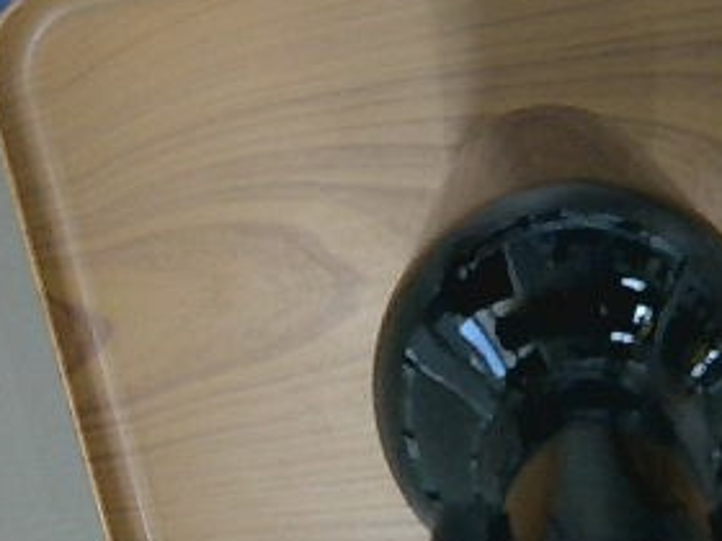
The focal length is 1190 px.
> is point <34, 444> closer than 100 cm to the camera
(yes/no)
yes
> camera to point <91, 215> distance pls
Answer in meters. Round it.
0.41
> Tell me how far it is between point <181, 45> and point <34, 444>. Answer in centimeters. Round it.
15
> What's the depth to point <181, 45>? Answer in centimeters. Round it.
39
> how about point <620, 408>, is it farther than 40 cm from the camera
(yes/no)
no
